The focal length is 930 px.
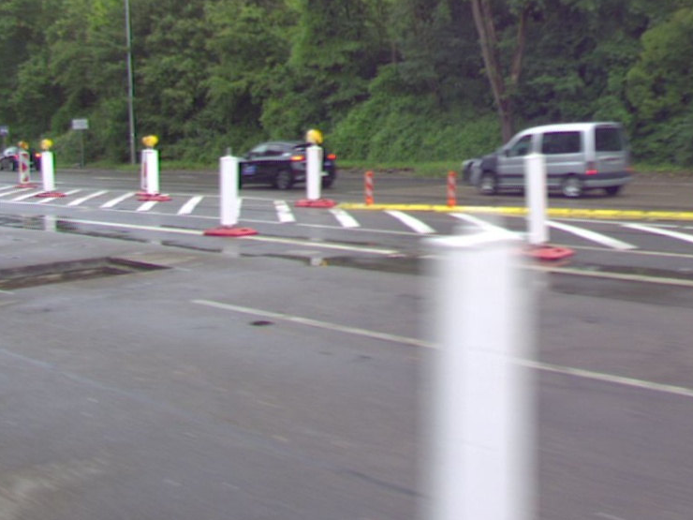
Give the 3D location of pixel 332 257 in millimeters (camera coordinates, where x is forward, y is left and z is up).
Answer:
(12882, 159, 42)

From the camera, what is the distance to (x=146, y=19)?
174ft

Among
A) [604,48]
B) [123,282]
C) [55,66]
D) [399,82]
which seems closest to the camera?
[123,282]

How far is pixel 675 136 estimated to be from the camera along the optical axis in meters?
26.6

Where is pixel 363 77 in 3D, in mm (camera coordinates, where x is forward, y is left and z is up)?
(47024, -841, 8877)

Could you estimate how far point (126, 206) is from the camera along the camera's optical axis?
25.3 meters

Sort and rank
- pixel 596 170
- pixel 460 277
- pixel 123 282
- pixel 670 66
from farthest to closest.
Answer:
pixel 670 66
pixel 596 170
pixel 123 282
pixel 460 277

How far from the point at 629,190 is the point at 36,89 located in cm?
6189

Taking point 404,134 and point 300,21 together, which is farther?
point 300,21

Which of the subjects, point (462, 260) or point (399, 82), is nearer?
point (462, 260)

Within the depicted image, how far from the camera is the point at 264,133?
49.1 m

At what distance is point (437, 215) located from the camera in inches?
713

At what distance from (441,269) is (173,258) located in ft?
13.9

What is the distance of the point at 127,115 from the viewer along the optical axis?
5478 centimetres

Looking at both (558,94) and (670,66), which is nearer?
(670,66)

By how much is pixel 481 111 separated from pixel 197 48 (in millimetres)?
20535

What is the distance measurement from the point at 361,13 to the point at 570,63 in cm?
1726

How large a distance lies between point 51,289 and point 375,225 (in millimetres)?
6629

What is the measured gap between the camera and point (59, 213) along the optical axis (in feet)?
78.7

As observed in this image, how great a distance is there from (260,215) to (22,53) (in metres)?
65.3

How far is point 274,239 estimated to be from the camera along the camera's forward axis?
1572 cm

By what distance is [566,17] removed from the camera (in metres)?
30.3

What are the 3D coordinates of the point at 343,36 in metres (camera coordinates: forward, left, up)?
(42.88, 0.17, 9.95)
